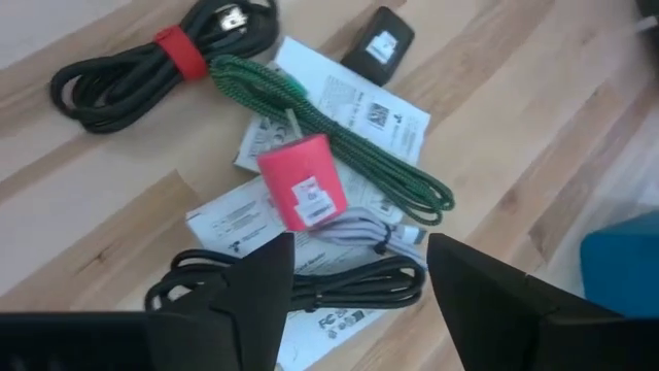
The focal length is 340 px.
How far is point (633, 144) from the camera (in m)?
0.36
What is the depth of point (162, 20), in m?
0.19
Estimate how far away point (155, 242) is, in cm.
18.8
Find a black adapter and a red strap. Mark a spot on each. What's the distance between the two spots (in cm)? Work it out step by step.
Black adapter: pixel (381, 45), depth ≈ 20.6 cm
Red strap: pixel (172, 39), depth ≈ 16.7 cm
Gap across the image ≈ 11.2 cm
Depth gap = 20.6 - 16.7 = 3.9 cm
Straight-line distance = √(gap across the image² + depth gap²) = √(11.2² + 3.9²) = 11.9 cm
